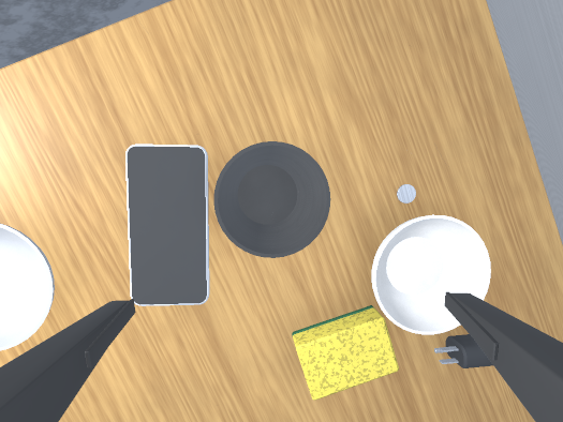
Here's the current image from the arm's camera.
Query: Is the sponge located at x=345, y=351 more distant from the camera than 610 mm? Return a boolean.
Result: false
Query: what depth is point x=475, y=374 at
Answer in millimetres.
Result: Close to 408 mm.
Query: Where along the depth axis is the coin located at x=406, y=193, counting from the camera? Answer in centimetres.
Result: I'd estimate 37.8 cm.
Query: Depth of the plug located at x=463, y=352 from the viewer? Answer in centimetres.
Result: 36.6 cm from the camera.
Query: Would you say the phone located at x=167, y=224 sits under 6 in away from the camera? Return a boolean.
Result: false
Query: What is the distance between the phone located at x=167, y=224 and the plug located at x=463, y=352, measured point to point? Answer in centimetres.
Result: It comes to 30.6 cm.
